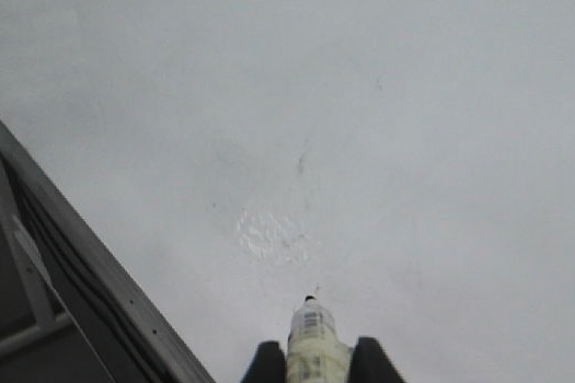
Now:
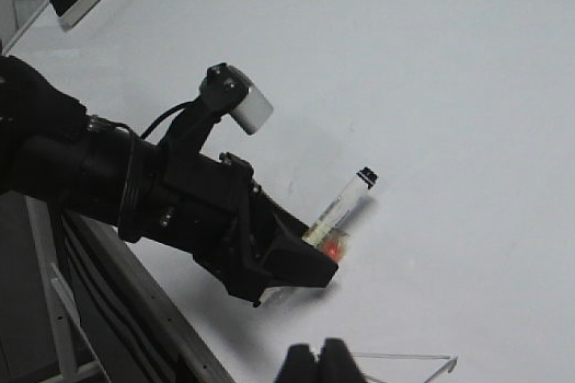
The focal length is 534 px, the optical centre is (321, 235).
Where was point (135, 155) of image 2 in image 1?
moved
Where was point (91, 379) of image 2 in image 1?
[71, 327]
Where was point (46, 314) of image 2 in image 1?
[13, 266]
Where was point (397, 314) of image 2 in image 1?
[454, 345]
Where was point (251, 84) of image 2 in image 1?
moved
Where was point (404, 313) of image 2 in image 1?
[465, 344]
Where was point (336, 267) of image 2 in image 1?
moved
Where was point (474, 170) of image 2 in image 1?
[556, 150]
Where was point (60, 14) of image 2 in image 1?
out of view
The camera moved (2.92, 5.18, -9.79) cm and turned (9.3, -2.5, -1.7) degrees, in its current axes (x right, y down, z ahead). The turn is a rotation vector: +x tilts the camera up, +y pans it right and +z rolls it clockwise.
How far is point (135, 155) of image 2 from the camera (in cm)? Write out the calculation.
Match in image 1: it moved, so can't triangulate
Estimated depth ≈ 31.0 cm
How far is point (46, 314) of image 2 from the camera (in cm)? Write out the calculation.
Match in image 1: (13, 266)
Lens distortion: small
Corrected for the turn = (13, 266) rotated by (-9.3, 2.5, 1.7) degrees = (35, 344)
Shift in y = 344 - 314 = 30 px
Pixels from centre = 344 - 235 = 109 px
Depth = (focal length × move down - pixels from centre × move ahead) / shift = (534 × 5.18 - 109 × (-9.79)) / 30 = (2766.12 - (-1067.11)) / 30 = 3833.23 / 30 = 127.8 cm
